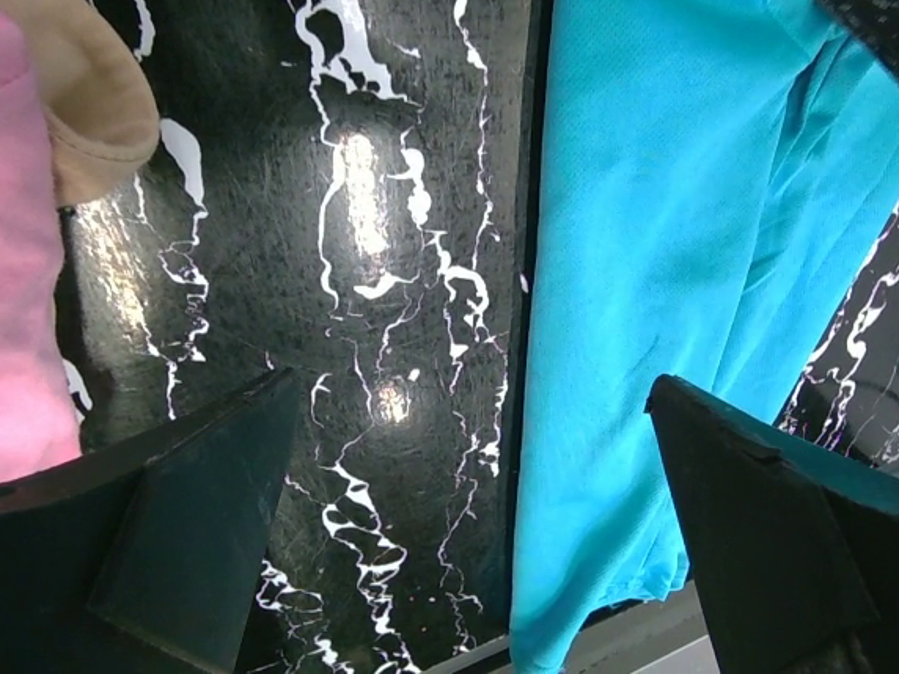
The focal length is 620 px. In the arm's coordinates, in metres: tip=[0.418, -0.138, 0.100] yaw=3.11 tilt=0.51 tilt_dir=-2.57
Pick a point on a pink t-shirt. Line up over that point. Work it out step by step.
Pink t-shirt: pixel (27, 410)
Where the gripper would land: (377, 233)
Offset right in the picture ≈ -0.105 m
Offset up in the picture ≈ -0.011 m
Picture right, in the arm's axes = (cos(yaw), sin(yaw)) = (cos(3.11), sin(3.11)) = (-1.000, 0.032)
Picture up, in the arm's axes = (-sin(yaw), cos(yaw)) = (-0.032, -1.000)
Move = offset right × picture right + offset up × picture up = -0.105 × (-1.000, 0.032) + (-0.011) × (-0.032, -1.000) = (0.105, 0.008) m
Goal = tip + move = (0.418, -0.138) + (0.105, 0.008) = (0.523, -0.130) m
Distance to move = √(0.105² + 0.008²) = 0.105 m
Lined up already (within 0.02 m)? 0.105 ≥ 0.02, so no
